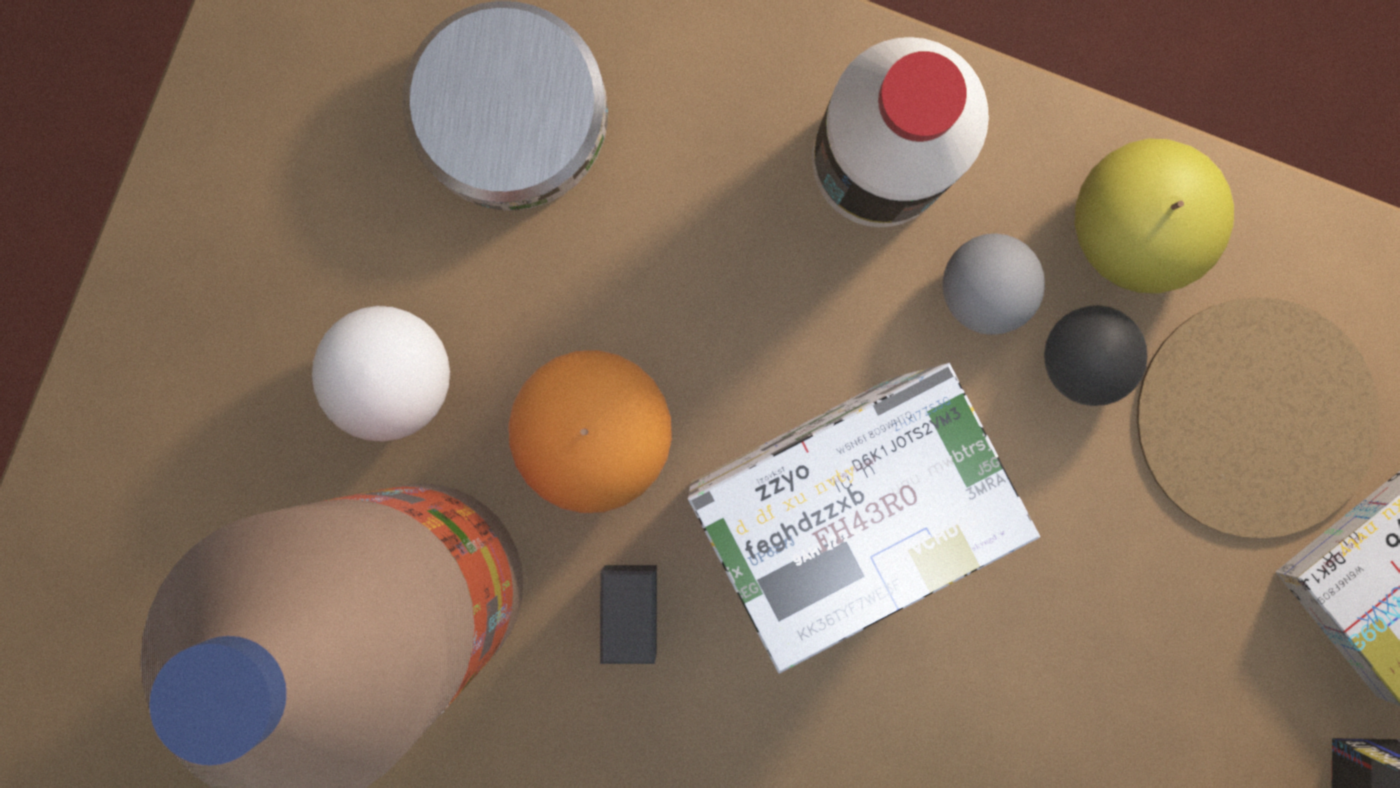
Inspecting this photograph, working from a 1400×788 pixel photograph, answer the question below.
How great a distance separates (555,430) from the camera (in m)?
0.659

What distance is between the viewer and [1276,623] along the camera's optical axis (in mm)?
718

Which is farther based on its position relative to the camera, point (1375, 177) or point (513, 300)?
point (1375, 177)

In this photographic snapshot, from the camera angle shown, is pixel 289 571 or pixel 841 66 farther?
pixel 841 66

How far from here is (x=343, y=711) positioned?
1.481 feet

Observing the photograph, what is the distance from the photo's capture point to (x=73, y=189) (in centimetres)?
160.7

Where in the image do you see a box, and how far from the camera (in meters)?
(860, 513), 0.547 meters

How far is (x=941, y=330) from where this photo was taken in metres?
0.721

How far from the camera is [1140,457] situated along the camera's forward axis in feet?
2.362

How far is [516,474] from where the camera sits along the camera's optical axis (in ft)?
2.362

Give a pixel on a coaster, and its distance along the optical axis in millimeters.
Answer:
[1258, 417], 716 millimeters

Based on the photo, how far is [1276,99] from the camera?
1.608m

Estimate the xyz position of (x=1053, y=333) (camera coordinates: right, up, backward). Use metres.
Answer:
(0.149, 0.026, -0.695)

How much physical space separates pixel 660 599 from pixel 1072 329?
211 mm

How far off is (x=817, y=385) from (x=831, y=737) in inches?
6.04

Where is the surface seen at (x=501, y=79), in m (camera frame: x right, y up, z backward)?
(-0.083, 0.131, -0.688)

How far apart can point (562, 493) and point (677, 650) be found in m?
0.099

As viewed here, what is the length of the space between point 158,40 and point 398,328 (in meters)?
1.069

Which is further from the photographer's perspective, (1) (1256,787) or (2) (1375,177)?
(2) (1375,177)
